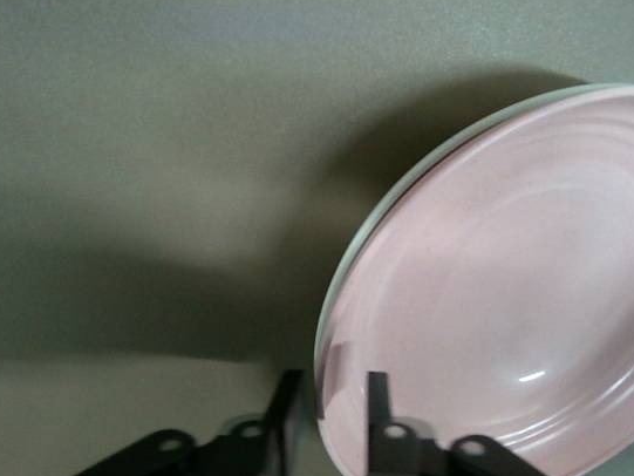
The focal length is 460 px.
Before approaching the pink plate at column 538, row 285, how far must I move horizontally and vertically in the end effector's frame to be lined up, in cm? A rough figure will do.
right by 8cm, up by 4cm
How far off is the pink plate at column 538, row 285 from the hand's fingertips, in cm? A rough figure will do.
9cm
